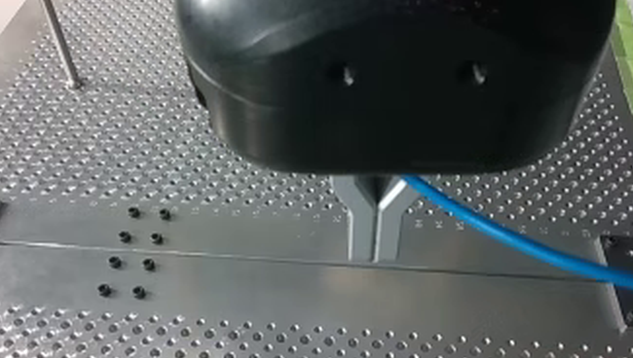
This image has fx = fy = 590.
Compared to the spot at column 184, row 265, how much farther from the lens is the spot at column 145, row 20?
28.2 cm.
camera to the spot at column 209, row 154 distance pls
64.0 cm.
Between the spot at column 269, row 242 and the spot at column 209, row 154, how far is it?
13.9 cm.
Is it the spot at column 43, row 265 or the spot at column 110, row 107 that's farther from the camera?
The spot at column 110, row 107.
